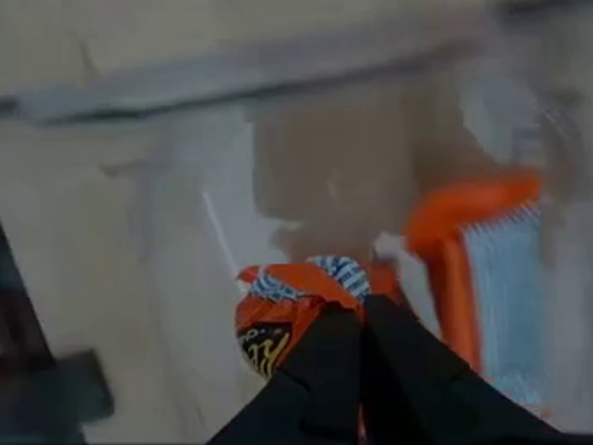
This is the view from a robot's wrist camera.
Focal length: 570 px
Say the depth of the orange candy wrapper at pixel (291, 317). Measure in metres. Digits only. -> 0.114
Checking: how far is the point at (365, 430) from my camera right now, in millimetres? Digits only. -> 88
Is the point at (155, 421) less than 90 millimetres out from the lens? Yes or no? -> no
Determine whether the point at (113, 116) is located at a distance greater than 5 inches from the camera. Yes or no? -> yes
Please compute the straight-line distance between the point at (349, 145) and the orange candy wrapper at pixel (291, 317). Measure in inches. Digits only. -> 3.1
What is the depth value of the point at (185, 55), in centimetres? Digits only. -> 18.1
